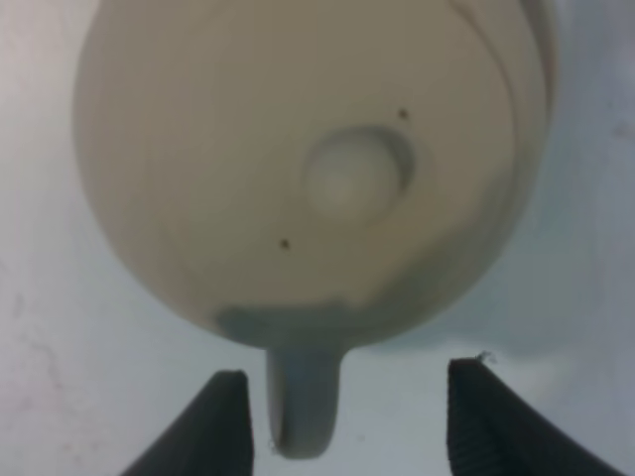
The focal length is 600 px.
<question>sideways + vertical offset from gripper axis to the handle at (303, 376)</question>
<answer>6 mm left, 8 mm up</answer>
